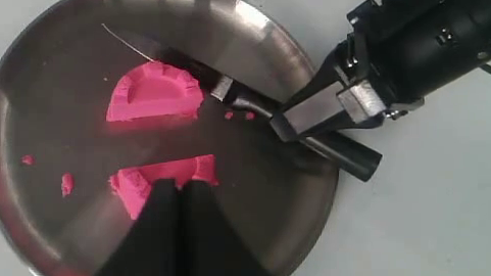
From fingertips to the plate located at (54, 80), what's the distance?
(A) 281 mm (B) 539 mm (C) 1983 mm (D) 1034 mm
Answer: (A) 281 mm
From fingertips to the knife located at (353, 156), what's the distance?
(A) 533 mm (B) 257 mm (C) 2293 mm (D) 1105 mm
Answer: (B) 257 mm
